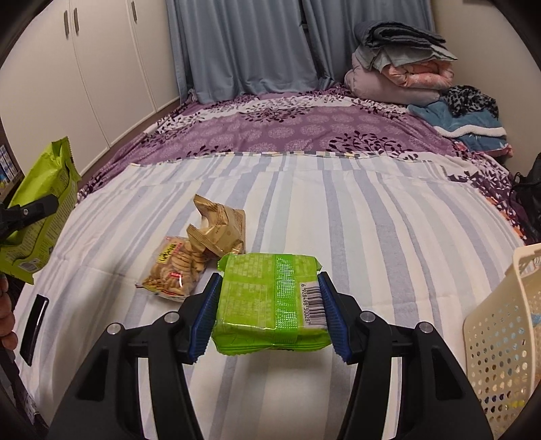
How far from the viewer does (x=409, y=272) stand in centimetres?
19.6

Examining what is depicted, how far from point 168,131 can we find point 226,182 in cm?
83.0

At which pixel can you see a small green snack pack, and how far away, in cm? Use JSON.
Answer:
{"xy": [271, 301], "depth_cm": 9.9}

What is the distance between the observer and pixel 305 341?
0.293 feet

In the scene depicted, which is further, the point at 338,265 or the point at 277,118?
the point at 277,118

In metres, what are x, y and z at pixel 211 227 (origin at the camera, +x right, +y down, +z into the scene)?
(-0.065, 0.005, 0.227)

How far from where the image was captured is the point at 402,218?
0.857ft

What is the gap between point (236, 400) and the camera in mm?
132

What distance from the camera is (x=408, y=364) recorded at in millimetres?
51

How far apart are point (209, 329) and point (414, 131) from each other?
939 millimetres

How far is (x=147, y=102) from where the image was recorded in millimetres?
920

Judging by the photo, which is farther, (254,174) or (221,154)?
(221,154)

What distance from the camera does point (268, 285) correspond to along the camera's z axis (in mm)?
106

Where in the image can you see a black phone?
(34,325)

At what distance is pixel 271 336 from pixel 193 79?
1.58 metres

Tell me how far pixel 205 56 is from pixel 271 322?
5.029ft

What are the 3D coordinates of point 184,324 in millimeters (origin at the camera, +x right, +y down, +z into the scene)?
(-33, 39, 69)

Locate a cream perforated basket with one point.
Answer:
[504, 338]

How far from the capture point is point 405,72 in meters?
0.71

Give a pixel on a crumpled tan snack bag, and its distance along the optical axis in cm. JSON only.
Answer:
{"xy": [218, 227], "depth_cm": 22.3}

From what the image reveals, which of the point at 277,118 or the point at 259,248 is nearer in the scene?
the point at 259,248
